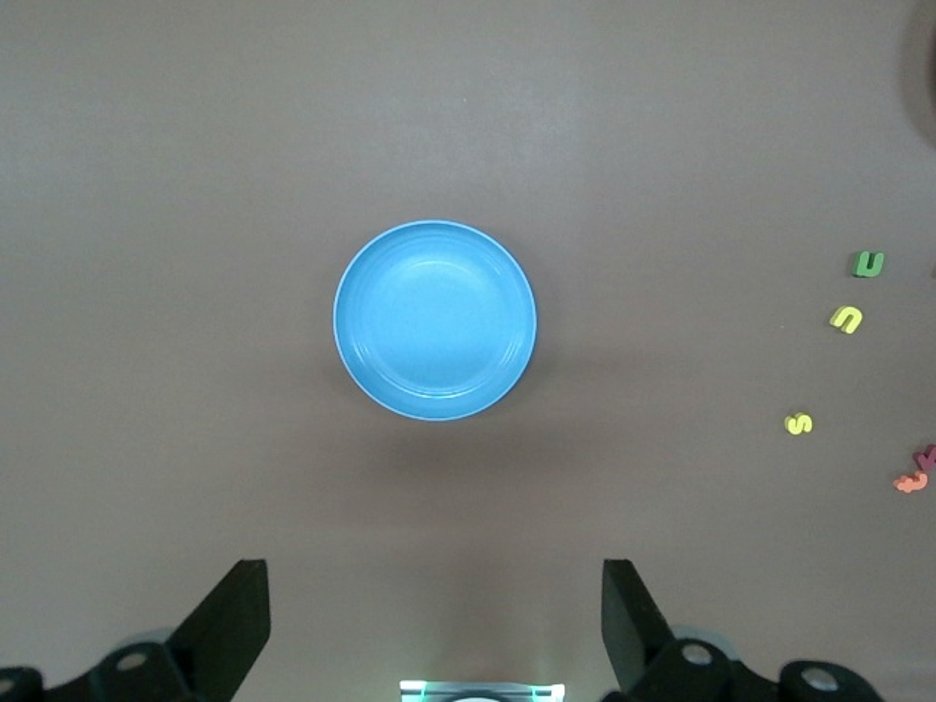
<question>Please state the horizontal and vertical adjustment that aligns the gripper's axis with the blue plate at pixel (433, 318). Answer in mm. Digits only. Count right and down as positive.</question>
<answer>[-29, -66]</answer>
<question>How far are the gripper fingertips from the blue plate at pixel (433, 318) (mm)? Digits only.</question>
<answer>412</answer>
